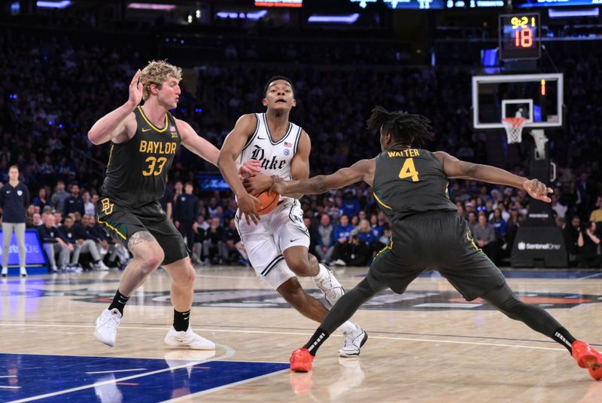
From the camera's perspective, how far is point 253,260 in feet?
21.4

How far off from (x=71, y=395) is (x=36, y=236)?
44.8ft

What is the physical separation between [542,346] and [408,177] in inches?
76.5

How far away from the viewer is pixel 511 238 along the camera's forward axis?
18453 millimetres

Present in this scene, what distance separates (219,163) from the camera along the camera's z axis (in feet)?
20.6

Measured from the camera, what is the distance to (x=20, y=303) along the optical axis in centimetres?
1058

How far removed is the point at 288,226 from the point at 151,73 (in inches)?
64.0

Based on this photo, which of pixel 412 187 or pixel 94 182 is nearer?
pixel 412 187

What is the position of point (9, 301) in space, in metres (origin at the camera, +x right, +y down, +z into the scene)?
(-3.66, 1.26, 10.78)

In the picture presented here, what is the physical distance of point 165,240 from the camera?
665cm

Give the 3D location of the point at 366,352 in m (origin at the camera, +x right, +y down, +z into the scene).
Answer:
(0.49, 1.11, 6.36)

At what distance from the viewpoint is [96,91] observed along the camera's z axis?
28250 millimetres

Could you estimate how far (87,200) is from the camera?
19641 mm

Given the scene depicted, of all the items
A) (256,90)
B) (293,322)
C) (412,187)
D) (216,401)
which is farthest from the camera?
(256,90)

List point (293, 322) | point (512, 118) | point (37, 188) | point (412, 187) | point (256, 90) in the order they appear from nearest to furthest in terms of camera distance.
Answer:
point (412, 187), point (293, 322), point (512, 118), point (37, 188), point (256, 90)

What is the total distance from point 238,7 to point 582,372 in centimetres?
3191

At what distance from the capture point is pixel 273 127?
21.6 feet

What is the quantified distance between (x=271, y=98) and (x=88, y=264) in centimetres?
1299

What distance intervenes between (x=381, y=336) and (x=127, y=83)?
2360 centimetres

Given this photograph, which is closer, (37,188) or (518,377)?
(518,377)

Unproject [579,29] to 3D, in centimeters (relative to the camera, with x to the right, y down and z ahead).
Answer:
(1069, -663, 3306)

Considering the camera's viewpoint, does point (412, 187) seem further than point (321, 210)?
No

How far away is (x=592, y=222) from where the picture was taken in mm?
17562
